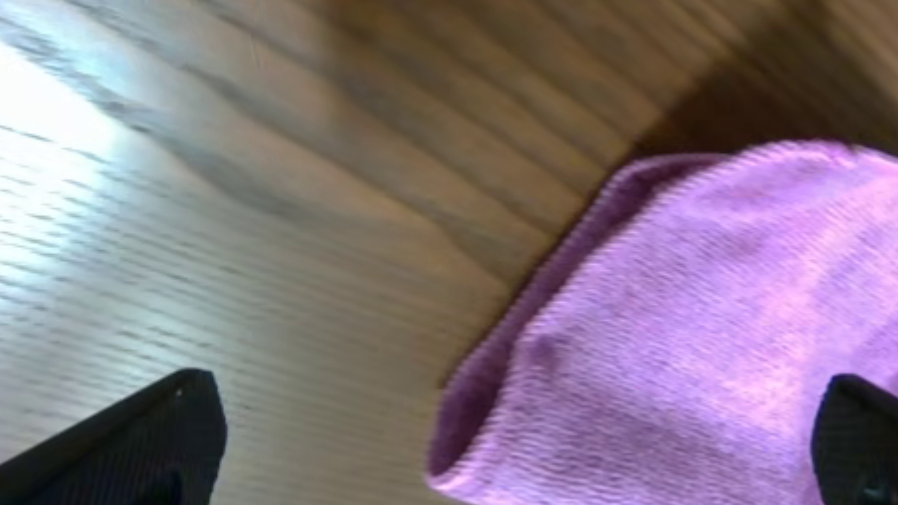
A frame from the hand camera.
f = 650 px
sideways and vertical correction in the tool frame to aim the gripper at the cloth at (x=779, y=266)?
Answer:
right 8.2 centimeters, then down 4.0 centimeters
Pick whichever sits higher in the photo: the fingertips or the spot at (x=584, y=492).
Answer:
the fingertips
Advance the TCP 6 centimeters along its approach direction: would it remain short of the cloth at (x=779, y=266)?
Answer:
yep
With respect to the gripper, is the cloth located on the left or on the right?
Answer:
right
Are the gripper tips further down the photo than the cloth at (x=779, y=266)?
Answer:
yep
